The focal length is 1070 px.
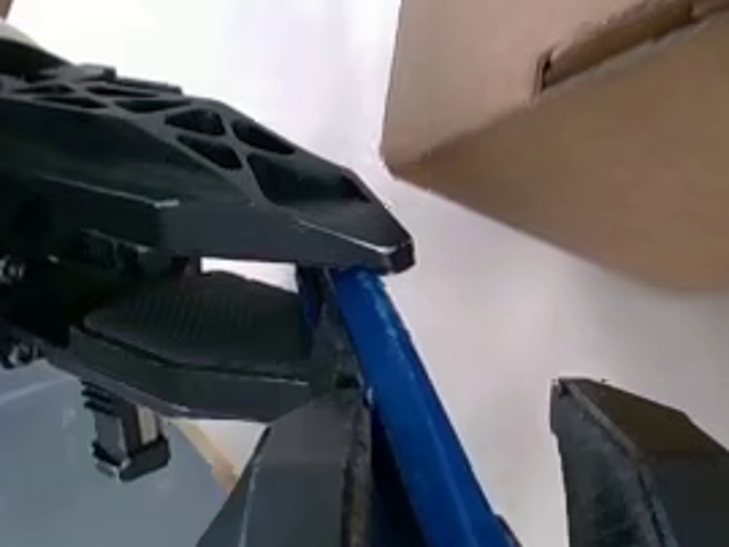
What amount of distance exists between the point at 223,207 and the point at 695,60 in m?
0.06

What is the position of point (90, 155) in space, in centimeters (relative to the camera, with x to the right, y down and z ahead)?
(-3.8, -1.6, 15.1)

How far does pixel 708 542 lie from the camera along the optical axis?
0.07 m

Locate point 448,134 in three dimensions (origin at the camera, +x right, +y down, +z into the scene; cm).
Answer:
(1.0, -1.7, 13.1)

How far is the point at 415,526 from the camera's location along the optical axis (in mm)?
90

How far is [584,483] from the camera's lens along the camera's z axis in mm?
84

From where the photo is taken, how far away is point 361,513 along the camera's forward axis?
72 mm

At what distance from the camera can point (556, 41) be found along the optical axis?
0.12 metres

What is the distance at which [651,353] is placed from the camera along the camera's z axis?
0.20 meters

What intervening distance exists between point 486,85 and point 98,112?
5.6 cm

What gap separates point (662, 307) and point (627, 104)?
0.298ft

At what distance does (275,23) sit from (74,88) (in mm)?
222

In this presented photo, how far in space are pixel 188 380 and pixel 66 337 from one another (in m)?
0.03

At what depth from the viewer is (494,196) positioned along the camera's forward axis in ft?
0.45

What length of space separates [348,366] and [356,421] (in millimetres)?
41

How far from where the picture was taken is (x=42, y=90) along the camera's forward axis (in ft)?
0.56

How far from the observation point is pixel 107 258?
0.523 ft

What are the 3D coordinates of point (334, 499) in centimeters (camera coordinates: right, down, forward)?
(-0.2, 1.5, 7.3)
